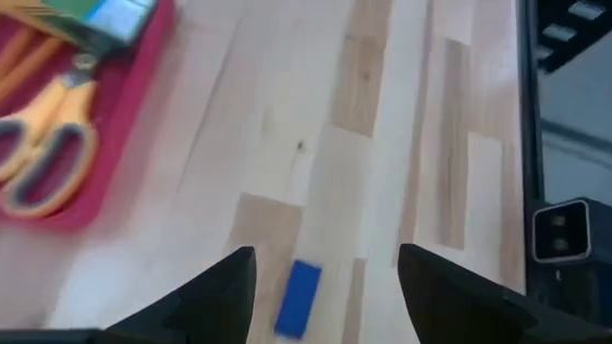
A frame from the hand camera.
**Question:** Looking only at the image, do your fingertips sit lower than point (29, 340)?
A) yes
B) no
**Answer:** B

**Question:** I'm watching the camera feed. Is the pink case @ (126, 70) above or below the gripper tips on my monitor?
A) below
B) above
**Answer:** B

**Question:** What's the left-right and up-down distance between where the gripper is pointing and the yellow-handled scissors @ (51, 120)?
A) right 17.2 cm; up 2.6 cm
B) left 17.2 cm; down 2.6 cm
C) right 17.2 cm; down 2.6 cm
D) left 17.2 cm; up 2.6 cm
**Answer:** D

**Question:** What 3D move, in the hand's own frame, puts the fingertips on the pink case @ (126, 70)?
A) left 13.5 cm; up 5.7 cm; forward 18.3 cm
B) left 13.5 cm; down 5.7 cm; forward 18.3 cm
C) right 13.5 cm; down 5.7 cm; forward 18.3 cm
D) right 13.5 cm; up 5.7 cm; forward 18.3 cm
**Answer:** A

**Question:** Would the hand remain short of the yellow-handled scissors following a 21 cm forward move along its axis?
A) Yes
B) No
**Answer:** B

